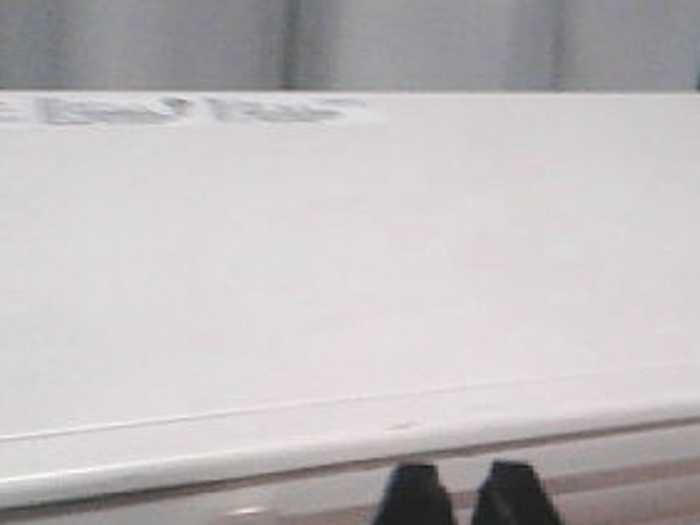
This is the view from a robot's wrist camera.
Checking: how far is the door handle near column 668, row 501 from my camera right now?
The depth is 26.3 centimeters.
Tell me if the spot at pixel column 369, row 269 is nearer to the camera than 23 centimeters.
nope
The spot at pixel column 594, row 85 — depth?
Its depth is about 63.0 centimeters.
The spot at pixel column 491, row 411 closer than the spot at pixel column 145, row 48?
yep
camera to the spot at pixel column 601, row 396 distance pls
Approximately 27.4 centimeters.
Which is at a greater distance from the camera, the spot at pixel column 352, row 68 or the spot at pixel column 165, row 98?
The spot at pixel column 352, row 68 is the more distant one.
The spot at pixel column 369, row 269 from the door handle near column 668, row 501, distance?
It comes to 9.7 centimeters.
